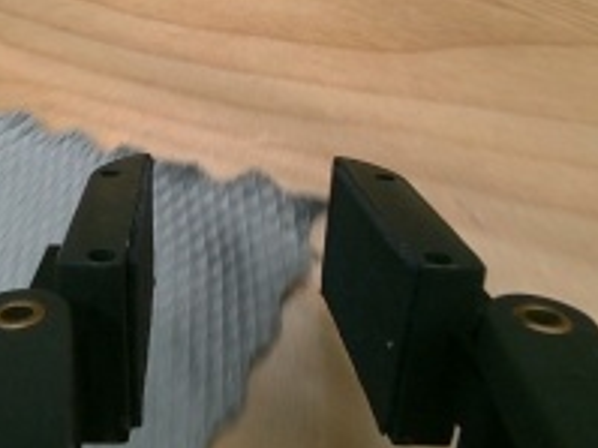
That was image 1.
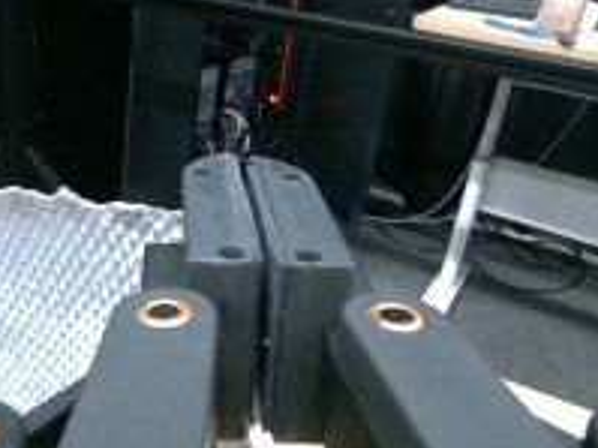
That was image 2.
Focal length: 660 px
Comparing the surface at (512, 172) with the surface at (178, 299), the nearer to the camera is the surface at (178, 299).
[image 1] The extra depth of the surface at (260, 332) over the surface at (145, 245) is 0.03 m.
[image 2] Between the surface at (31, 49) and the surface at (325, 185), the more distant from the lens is the surface at (325, 185).
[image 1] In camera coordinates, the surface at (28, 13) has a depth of 0.15 m.
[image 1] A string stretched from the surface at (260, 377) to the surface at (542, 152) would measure 0.07 m.
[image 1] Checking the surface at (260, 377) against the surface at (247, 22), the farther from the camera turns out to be the surface at (247, 22).
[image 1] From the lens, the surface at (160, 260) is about 0.12 m away.
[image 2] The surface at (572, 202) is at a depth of 1.62 m.
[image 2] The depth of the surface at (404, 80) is 2.05 m.
